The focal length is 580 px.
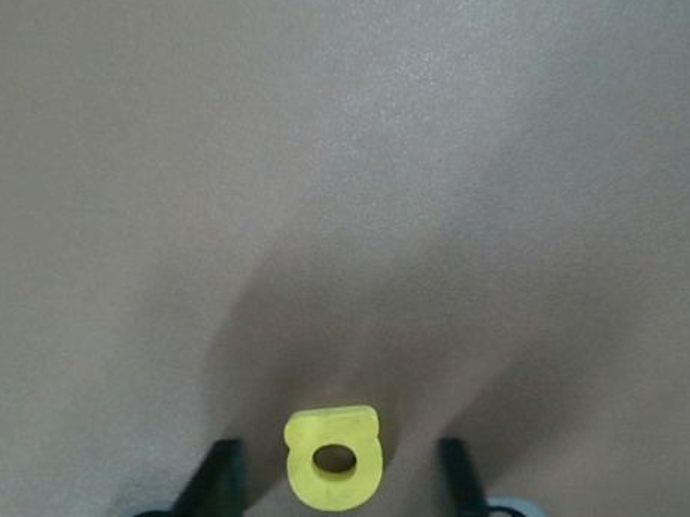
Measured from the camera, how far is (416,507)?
15.4 centimetres

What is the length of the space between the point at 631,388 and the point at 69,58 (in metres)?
0.172

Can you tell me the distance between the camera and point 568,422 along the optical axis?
0.150 metres

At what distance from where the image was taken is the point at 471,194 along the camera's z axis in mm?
150

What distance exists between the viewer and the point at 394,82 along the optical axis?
150 millimetres

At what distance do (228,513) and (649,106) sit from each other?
0.499 ft

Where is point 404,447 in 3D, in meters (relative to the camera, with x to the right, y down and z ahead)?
(0.016, 0.050, 0.153)

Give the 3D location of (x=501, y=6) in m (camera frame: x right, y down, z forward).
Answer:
(0.041, -0.066, 0.147)

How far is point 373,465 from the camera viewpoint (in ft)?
0.482

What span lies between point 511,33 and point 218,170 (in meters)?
0.085

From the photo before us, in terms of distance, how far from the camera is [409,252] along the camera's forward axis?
0.151 metres

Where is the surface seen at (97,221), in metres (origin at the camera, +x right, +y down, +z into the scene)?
(-0.066, -0.010, 0.156)

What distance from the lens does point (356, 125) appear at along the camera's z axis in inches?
5.94

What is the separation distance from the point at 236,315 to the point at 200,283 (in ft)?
0.041

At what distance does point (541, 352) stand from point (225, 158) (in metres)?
0.098

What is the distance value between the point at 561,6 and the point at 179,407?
0.146 metres

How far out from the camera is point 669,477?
5.87 inches

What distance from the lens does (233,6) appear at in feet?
0.498
